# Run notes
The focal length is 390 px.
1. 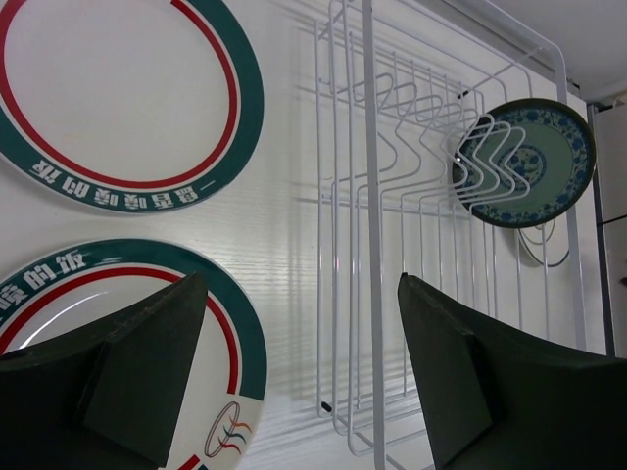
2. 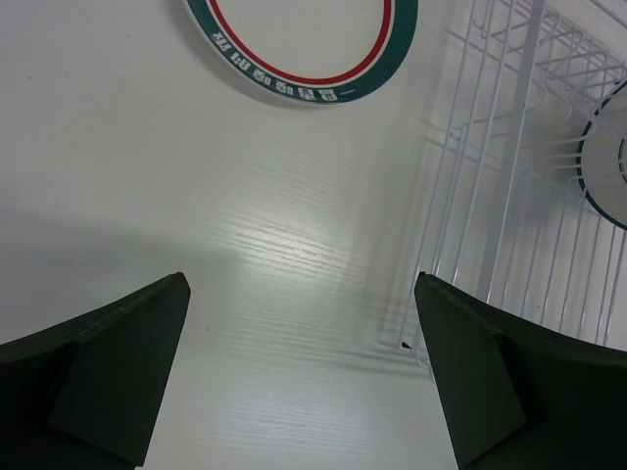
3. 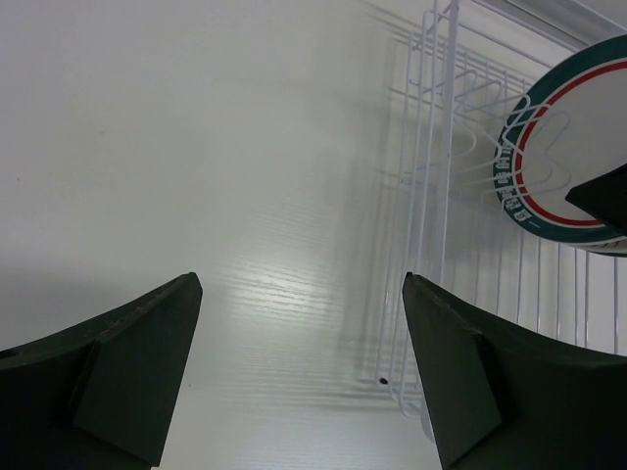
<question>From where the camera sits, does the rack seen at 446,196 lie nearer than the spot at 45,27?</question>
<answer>no</answer>
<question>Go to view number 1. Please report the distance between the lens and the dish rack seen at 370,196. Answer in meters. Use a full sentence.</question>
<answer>The dish rack seen at 370,196 has a depth from the camera of 0.267 m.</answer>
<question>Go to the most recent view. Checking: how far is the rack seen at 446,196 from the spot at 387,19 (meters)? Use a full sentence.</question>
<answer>A string stretched from the rack seen at 446,196 to the spot at 387,19 would measure 0.207 m.</answer>
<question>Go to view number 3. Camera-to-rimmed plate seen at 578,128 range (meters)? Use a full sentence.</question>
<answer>Measured from the camera, the rimmed plate seen at 578,128 is 0.349 m away.</answer>
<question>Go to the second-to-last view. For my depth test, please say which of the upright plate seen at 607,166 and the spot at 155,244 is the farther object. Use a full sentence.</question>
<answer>Of the upright plate seen at 607,166 and the spot at 155,244, the one sitting further away is the upright plate seen at 607,166.</answer>
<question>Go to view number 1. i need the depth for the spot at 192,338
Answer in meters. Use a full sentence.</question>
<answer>From where the picture was taken, the spot at 192,338 is about 0.134 m away.</answer>
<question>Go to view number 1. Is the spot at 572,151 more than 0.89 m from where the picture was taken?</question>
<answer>no</answer>
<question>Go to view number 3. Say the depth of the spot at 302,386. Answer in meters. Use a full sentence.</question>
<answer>The depth of the spot at 302,386 is 0.332 m.</answer>
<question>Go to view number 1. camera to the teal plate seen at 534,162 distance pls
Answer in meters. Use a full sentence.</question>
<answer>From the look of it, the teal plate seen at 534,162 is 0.427 m from the camera.</answer>
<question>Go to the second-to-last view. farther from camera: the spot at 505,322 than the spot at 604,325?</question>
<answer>no</answer>
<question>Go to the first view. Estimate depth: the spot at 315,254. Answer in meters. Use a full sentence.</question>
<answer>The camera is separated from the spot at 315,254 by 0.361 m.</answer>
